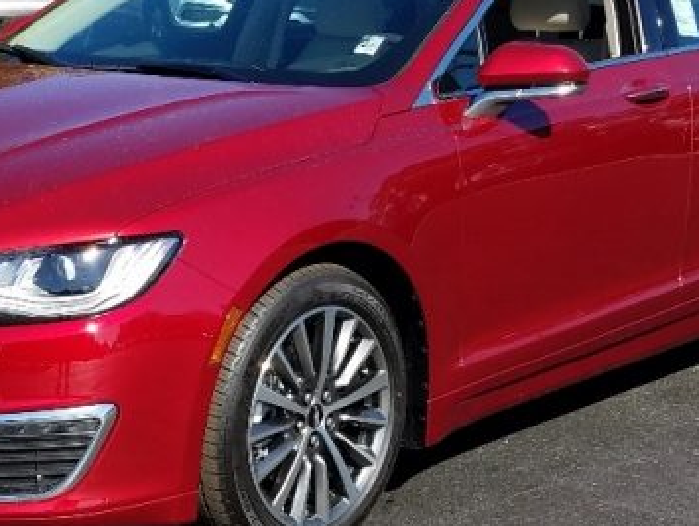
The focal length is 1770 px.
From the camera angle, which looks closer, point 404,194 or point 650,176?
point 404,194

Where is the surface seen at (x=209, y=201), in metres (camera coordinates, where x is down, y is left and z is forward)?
(-0.14, 0.33, 4.10)

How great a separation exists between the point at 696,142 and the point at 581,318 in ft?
2.50

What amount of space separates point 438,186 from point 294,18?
87cm

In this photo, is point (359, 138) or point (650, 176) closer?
point (359, 138)

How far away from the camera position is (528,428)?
5.67 metres

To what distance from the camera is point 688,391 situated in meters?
6.18

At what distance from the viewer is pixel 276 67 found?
5.00 m

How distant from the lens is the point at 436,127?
15.5ft

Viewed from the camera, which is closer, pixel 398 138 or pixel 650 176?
pixel 398 138

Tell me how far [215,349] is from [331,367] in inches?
18.6

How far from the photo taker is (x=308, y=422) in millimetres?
4418

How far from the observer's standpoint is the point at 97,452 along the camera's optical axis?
3.94 m

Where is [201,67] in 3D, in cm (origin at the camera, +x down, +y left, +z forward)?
(-56, 42, 503)

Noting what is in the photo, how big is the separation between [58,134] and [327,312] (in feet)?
2.63

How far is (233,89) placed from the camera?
4.72 metres

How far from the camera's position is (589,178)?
5.18 metres

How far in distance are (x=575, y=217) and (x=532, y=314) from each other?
32cm

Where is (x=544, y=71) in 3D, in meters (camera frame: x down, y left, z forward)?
(-0.52, -0.53, 4.80)

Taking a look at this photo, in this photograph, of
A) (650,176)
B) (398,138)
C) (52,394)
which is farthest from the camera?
(650,176)

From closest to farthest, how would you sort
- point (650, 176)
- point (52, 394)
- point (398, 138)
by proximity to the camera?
point (52, 394)
point (398, 138)
point (650, 176)

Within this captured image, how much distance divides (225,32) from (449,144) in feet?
3.01

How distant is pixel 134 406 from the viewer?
13.0 ft
